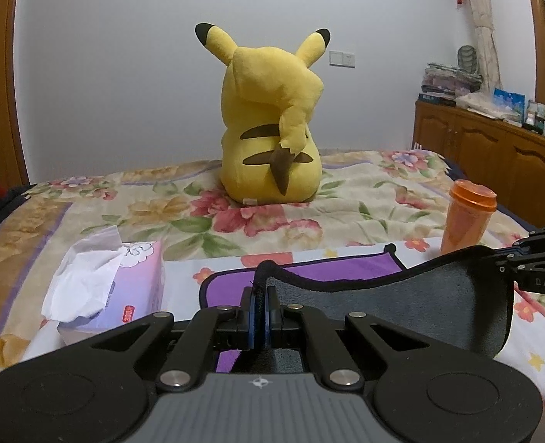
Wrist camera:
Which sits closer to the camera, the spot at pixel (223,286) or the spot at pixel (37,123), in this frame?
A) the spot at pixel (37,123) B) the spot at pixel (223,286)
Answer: B) the spot at pixel (223,286)
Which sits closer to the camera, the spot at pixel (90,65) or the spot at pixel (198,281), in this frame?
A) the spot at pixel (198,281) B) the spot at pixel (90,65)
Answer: A) the spot at pixel (198,281)
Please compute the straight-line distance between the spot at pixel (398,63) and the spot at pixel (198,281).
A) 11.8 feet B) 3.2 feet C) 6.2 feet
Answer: C) 6.2 feet
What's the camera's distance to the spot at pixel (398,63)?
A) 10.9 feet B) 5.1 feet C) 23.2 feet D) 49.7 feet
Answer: B) 5.1 feet
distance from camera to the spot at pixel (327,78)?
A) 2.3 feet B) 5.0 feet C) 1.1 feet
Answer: B) 5.0 feet
